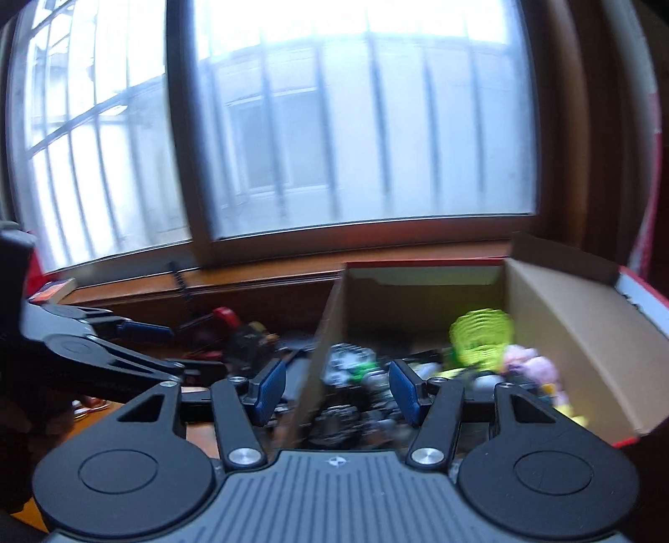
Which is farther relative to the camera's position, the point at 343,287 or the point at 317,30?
the point at 317,30

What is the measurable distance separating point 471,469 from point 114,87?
915 millimetres

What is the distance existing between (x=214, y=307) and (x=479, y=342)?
0.40m

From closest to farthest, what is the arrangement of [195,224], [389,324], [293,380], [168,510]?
[168,510], [293,380], [389,324], [195,224]

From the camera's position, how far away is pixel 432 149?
61.9 cm

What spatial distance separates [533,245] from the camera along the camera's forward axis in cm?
38.4

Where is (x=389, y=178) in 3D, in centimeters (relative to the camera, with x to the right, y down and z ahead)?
(11.3, -24.8, 64.8)

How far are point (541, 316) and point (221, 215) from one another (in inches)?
23.02

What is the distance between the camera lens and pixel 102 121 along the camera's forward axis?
1.761ft

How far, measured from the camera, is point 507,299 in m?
0.39

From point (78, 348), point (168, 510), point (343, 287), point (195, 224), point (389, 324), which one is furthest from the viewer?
point (195, 224)

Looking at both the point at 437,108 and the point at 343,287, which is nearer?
the point at 343,287

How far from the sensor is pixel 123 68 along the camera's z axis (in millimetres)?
475

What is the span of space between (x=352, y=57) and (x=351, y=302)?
51.9 cm

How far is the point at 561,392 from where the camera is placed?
22.4 centimetres

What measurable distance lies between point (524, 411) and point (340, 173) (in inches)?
25.24

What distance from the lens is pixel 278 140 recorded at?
60.6 cm

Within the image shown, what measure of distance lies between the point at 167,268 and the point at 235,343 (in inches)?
11.99

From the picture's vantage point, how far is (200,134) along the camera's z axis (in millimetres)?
488

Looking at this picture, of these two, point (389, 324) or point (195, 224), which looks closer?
point (389, 324)

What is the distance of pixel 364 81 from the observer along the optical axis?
1.815 feet

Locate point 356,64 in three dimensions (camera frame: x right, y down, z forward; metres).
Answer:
(0.038, -0.484, 0.534)

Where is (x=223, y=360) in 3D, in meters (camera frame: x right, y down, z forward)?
(-0.169, 0.101, 0.428)
